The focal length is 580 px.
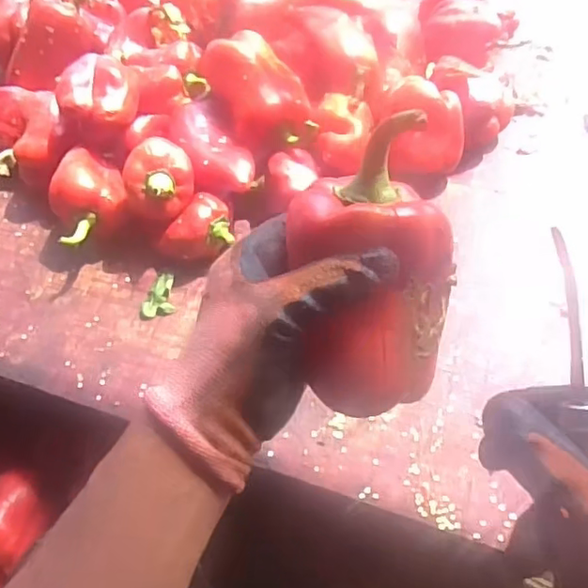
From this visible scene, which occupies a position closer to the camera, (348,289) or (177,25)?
(348,289)

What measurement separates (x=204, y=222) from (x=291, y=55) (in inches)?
9.74

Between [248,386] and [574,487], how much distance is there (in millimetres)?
144

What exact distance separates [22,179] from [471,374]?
1.775 ft

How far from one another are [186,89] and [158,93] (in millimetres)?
35

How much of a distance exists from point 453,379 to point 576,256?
0.181 meters

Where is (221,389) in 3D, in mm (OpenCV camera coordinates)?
(-34, 45, 271)

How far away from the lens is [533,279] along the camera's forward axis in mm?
537

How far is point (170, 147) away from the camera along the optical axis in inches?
22.21

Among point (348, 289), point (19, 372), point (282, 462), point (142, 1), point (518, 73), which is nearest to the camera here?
point (348, 289)

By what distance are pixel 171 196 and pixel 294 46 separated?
9.68 inches

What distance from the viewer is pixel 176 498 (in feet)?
0.883

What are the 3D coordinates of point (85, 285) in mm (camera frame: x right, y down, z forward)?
(-214, -9, 594)

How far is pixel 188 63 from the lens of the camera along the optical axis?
66.9 cm

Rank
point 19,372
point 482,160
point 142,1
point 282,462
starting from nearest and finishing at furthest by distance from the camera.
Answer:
1. point 282,462
2. point 19,372
3. point 482,160
4. point 142,1

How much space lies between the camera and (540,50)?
73.0cm

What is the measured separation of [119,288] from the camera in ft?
1.922

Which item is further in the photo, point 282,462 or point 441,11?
point 441,11

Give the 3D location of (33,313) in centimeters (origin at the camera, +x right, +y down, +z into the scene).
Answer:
(-26.1, 1.9, 58.1)

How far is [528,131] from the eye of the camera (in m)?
0.654

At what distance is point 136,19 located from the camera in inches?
30.28

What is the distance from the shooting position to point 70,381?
526mm

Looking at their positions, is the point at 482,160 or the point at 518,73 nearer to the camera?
the point at 482,160
